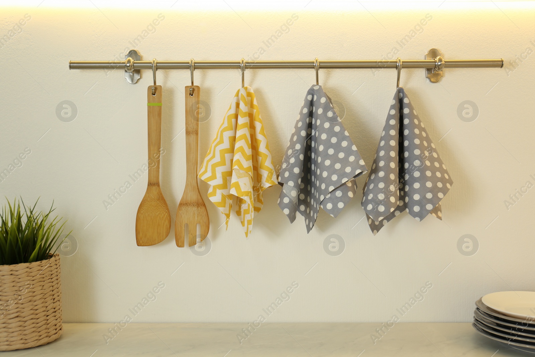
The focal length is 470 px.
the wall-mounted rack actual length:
32in.
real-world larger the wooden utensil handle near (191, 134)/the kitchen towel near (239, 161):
The kitchen towel.
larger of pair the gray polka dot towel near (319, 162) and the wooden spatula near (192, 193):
The wooden spatula.
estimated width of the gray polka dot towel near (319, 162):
6in.
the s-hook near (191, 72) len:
3in.
